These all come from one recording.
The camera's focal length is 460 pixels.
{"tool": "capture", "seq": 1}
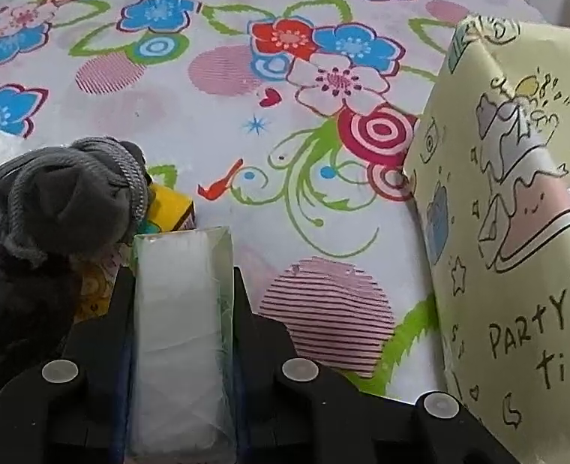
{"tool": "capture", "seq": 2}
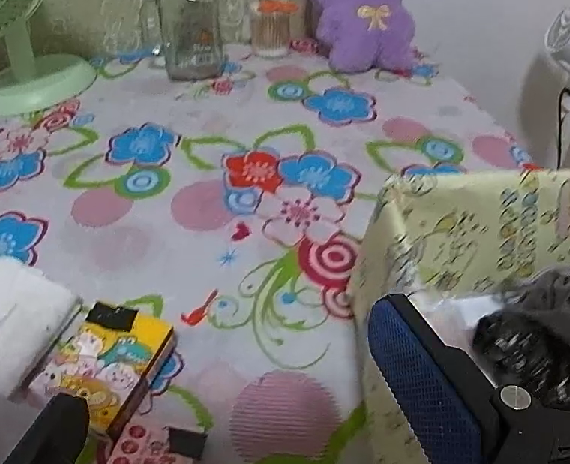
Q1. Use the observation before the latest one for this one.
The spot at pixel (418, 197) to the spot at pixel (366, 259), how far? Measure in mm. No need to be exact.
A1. Just about 37 mm.

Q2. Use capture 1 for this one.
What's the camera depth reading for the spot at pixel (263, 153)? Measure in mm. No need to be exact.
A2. The depth is 254 mm.

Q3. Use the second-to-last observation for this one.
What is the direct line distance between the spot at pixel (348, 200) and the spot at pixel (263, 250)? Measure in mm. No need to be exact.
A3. About 53 mm.

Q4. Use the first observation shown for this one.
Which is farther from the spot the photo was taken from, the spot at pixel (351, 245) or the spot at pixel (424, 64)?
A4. The farther one is the spot at pixel (424, 64).

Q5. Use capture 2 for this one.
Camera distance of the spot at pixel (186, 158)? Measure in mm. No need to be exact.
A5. About 422 mm from the camera.

